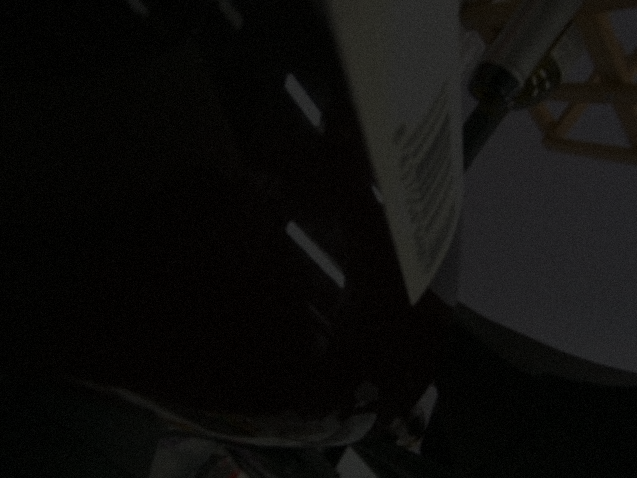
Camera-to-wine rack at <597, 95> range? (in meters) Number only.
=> 0.352
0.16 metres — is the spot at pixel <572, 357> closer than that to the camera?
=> yep
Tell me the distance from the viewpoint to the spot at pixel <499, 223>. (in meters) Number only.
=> 0.639
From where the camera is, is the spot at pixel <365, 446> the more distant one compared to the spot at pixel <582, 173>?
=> nope
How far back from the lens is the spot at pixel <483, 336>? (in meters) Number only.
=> 0.093
